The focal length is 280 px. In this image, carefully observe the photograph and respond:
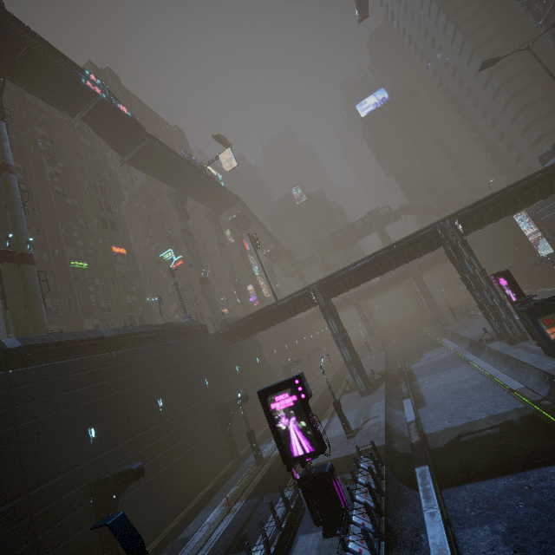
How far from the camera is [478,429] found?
15.8 m

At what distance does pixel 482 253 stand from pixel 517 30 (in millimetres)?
39979

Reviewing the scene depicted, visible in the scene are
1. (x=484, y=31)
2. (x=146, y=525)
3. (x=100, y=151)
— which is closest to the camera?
(x=146, y=525)

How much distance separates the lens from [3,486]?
12.7 m

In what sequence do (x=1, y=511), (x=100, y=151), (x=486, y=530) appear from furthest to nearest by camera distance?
(x=100, y=151) > (x=1, y=511) > (x=486, y=530)

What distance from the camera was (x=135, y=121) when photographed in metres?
34.7

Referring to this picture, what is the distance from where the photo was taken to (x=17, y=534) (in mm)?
12250

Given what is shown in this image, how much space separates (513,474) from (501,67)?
68982 mm

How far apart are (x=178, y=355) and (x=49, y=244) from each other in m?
21.2

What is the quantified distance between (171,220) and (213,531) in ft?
171

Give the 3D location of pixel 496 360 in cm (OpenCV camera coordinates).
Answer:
(1868, 706, 2367)

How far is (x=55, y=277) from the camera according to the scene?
3041 cm

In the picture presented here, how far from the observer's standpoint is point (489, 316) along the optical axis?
26.1m

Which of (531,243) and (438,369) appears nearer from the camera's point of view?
(438,369)

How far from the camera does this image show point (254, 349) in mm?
38500

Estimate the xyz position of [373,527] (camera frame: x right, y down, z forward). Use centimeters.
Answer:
(338, 882, 978)

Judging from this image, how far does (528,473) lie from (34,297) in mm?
31250

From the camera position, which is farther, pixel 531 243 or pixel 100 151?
pixel 100 151

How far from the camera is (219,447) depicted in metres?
25.1

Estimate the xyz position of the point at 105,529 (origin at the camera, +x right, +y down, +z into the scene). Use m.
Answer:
(-9.16, 13.40, 14.77)

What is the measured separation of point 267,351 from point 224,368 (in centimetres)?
1217

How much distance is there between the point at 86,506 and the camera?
14.8 meters

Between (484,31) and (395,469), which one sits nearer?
(395,469)
